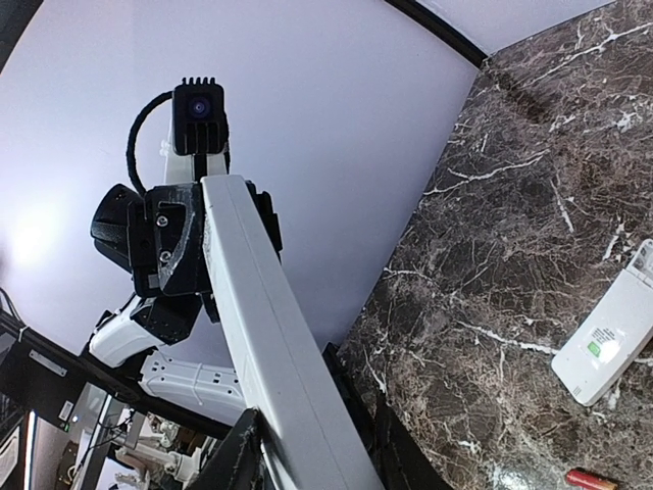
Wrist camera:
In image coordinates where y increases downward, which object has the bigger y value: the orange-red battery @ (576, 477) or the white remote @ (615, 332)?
The orange-red battery.
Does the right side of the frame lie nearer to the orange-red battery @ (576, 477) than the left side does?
Yes.
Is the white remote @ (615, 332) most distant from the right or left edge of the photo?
Left.
